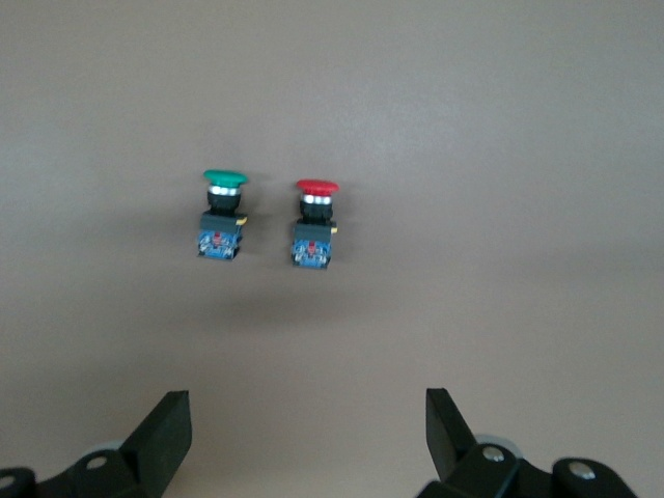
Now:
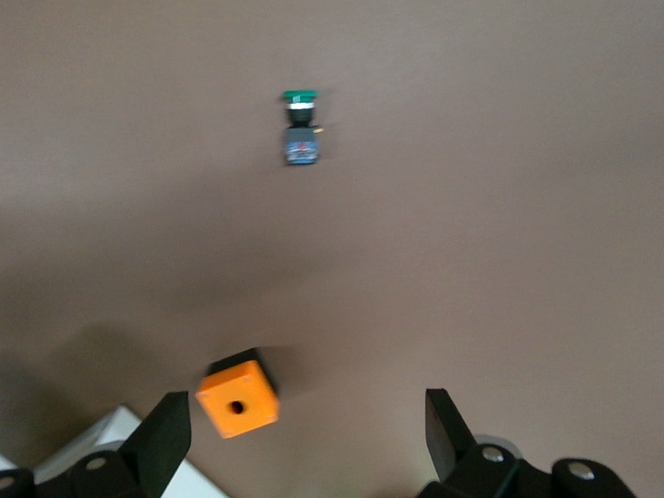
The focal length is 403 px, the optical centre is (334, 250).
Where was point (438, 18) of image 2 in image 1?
[402, 119]
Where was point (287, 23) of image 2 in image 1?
[226, 95]
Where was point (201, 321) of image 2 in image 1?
[71, 417]
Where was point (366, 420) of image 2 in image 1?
out of view
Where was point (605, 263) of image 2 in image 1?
[571, 428]
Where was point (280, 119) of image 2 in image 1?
[202, 200]
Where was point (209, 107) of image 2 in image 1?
[120, 171]
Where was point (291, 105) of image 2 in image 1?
[212, 188]
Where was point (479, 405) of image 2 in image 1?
out of view
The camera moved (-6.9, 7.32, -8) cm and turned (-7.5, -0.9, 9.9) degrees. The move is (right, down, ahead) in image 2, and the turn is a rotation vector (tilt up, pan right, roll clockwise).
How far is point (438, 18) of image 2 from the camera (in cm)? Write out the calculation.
Match in image 1: (402, 119)
Lens distortion: small
Without the rotation = (402, 119) rotated by (7.5, 0.9, -9.9) degrees = (383, 46)
Disparity in x = 383 - 438 = -55 px
Pixels from centre = 383 - 334 = 49 px
Depth = (focal length * move right - pixels from centre * move ahead) / disparity = (403 * (-6.9) - 49 * (-8)) / (-55) = (-2780.7 - (-392)) / (-55) = -2388.7 / (-55) = 43.4 cm
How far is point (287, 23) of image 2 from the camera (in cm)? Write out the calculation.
Match in image 1: (226, 95)
Lens distortion: small
Without the rotation = (226, 95) rotated by (7.5, 0.9, -9.9) degrees = (196, 54)
Disparity in x = 196 - 287 = -91 px
Pixels from centre = 196 - 334 = -138 px
Depth = (focal length * move right - pixels from centre * move ahead) / disparity = (403 * (-6.9) - (-138) * (-8)) / (-91) = (-2780.7 - 1104) / (-91) = -3884.7 / (-91) = 42.7 cm
